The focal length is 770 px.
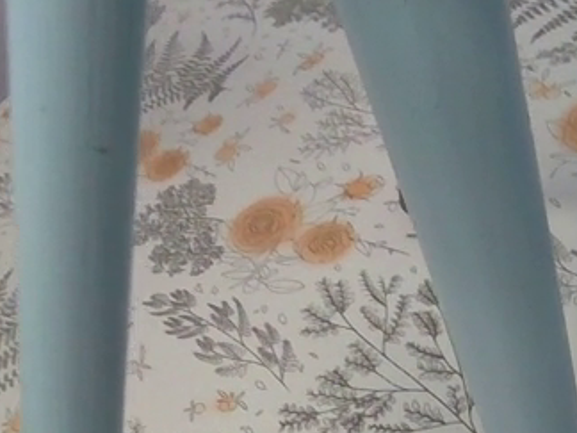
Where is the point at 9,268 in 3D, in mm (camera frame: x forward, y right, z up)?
(477, -180, -33)

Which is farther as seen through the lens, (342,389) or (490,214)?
(342,389)

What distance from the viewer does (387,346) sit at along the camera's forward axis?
1.091ft

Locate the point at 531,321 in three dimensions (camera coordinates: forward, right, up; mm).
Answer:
(133, 40, -18)

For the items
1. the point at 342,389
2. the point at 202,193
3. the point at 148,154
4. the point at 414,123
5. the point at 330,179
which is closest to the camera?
the point at 414,123

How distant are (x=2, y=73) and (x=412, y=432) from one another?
0.558m

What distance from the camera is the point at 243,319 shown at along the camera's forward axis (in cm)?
37.3

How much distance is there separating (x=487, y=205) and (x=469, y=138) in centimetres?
1.3

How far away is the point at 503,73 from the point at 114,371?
0.203 feet

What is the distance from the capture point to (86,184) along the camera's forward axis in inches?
2.84

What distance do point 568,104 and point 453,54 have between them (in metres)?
0.323

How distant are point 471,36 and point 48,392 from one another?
2.61 inches

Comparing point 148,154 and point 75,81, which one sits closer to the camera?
point 75,81

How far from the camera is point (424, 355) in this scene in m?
0.323

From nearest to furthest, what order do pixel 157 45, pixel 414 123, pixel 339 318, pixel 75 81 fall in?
pixel 75 81
pixel 414 123
pixel 339 318
pixel 157 45

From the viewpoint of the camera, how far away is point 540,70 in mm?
425

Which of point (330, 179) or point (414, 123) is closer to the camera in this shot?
point (414, 123)

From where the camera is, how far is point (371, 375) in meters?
0.325

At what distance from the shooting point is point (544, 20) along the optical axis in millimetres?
452

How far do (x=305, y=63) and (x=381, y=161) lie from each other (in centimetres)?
12.4

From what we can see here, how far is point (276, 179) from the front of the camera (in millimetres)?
441

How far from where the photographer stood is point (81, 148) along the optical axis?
2.77 inches

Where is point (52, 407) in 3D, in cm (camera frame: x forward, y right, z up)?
(8.4, -2.7, -2.2)
